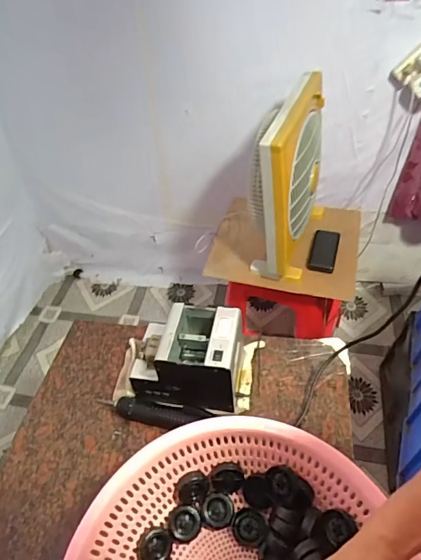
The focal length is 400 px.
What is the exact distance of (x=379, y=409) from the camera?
54.56 inches

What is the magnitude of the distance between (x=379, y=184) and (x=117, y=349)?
3.622 feet

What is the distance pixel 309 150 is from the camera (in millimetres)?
1028

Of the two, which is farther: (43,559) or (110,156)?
(110,156)

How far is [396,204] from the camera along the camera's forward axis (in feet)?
4.914

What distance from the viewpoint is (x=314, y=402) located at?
72.5cm

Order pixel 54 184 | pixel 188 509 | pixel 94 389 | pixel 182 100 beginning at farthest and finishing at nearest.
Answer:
pixel 54 184 → pixel 182 100 → pixel 94 389 → pixel 188 509

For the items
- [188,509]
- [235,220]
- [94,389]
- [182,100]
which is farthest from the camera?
[235,220]

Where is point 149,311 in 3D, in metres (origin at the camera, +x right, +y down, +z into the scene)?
(-0.267, 0.136, 1.757)

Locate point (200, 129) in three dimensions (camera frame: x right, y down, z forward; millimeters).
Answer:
(-34, -519, 1382)

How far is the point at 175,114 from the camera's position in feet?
4.045

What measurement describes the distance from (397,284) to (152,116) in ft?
4.004

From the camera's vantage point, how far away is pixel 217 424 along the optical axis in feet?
1.759

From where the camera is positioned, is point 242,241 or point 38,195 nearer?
point 242,241

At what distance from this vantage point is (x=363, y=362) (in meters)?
1.517

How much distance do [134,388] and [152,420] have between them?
64mm

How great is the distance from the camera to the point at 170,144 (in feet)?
4.461

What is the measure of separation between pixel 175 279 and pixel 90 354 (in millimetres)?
1039

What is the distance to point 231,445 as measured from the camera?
556mm

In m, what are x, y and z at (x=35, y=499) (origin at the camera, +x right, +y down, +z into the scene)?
(-0.280, 0.351, 0.644)

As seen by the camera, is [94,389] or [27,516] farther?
[94,389]

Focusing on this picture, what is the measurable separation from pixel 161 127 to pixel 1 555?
3.706 ft

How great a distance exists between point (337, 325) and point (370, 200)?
51.2cm
